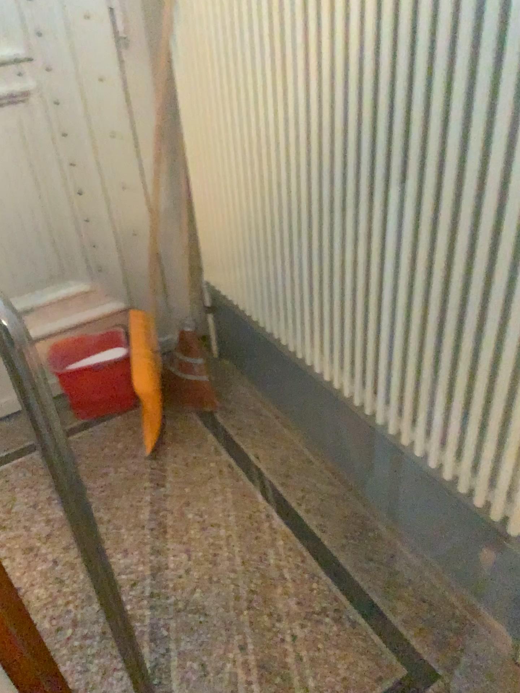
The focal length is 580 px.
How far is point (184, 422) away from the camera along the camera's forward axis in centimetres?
225

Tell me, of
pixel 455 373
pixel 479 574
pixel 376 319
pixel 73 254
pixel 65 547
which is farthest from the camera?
pixel 73 254

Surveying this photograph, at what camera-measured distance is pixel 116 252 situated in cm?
236

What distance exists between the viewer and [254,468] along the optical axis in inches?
79.4

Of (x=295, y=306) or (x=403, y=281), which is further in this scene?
(x=295, y=306)

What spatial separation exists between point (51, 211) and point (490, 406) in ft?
5.94

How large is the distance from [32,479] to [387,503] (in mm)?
1355

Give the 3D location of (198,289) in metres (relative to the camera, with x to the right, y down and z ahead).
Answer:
(-0.26, -0.21, 2.48)

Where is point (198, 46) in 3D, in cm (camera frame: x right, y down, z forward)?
(-18, -85, 168)

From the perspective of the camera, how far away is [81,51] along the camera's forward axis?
1931 mm

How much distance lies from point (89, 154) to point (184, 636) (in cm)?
161

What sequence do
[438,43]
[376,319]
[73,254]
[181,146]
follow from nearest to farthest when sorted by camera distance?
[438,43] → [376,319] → [181,146] → [73,254]

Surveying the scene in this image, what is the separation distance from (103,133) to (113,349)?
2.66ft

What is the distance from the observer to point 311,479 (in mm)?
1952

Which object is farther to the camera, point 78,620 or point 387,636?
point 78,620

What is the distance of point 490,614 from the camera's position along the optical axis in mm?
1211

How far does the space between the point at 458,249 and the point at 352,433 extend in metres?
1.04

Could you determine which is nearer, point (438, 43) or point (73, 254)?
point (438, 43)

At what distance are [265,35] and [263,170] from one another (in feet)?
1.04

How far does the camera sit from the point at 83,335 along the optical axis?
221 centimetres

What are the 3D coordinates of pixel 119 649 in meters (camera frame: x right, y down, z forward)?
(-0.20, 0.44, 0.82)

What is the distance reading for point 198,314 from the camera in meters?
2.52

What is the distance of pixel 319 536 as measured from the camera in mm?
1747
